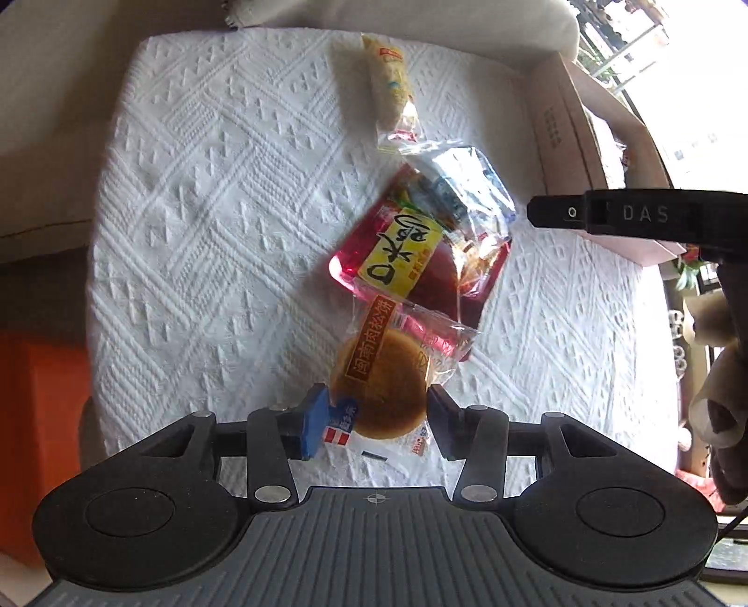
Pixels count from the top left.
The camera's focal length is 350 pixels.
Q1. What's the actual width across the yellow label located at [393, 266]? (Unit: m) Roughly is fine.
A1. 0.03 m

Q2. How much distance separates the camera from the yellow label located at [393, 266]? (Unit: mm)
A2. 201 mm

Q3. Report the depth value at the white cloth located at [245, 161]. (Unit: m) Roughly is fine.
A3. 0.20 m

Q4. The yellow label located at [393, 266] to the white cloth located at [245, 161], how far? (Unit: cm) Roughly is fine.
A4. 12 cm

